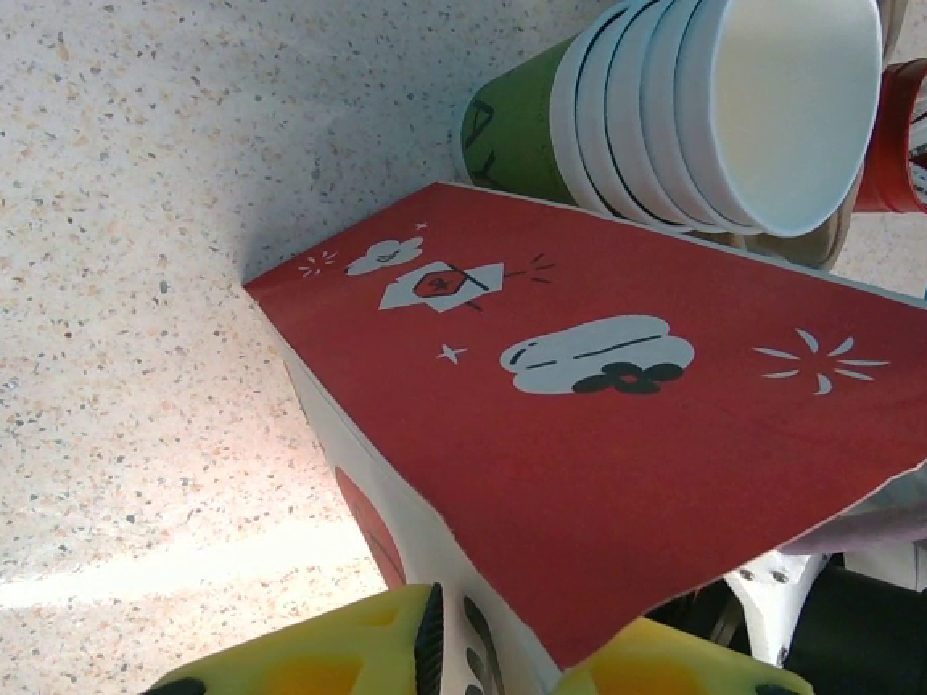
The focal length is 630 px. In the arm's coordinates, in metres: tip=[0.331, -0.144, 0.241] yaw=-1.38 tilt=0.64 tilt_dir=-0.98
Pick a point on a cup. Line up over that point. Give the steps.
Cup: at (779, 76)
Going straight down, the gripper lands at: (478, 615)
Error right in the image: about 0.177 m
Error up in the image: about 0.109 m
Image right, in the arm's axes = (cos(yaw), sin(yaw)) = (cos(-1.38), sin(-1.38)) = (0.190, -0.982)
Image up, in the arm's axes = (-sin(yaw), cos(yaw)) = (0.982, 0.190)
Move = error right * image right + error up * image up = 0.177 * (0.190, -0.982) + 0.109 * (0.982, 0.190) = (0.141, -0.153) m
Target = tip + move = (0.331, -0.144) + (0.141, -0.153) = (0.472, -0.297) m
Length of the move = sqrt(0.141^2 + (-0.153)^2) = 0.208 m
Lined up before the move (within 0.02 m)? 0.208 >= 0.02, so no
